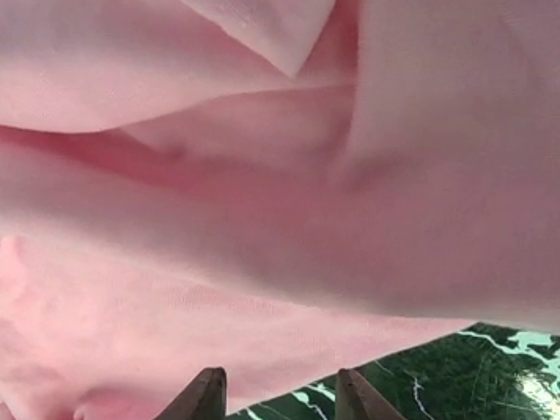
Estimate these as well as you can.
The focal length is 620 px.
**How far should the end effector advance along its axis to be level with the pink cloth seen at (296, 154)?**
About 5.9 centimetres, forward only.

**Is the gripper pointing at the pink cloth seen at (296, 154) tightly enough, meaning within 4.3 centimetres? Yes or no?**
yes

